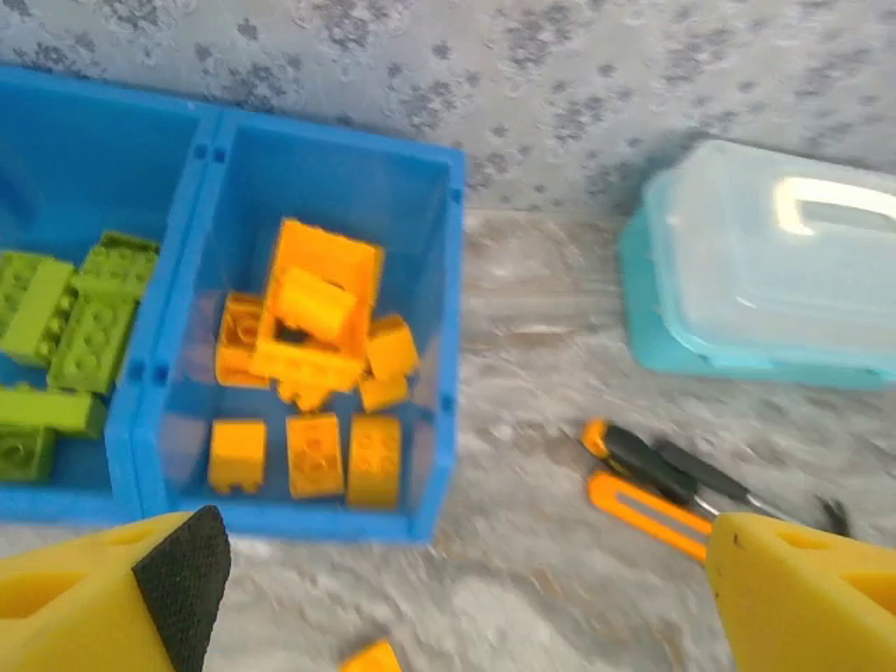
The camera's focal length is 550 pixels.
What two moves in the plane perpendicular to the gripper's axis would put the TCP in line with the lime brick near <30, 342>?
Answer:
Left: 26.0 cm and down: 7.2 cm.
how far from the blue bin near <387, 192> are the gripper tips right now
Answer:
32.1 cm.
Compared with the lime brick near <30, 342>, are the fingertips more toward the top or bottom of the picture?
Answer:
Bottom.
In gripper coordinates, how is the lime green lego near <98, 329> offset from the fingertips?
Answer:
Left: 23.1 cm, down: 7.4 cm and forward: 24.3 cm.
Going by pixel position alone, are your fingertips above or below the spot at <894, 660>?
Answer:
Above.
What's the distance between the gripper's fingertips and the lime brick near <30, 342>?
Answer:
34.9 cm.
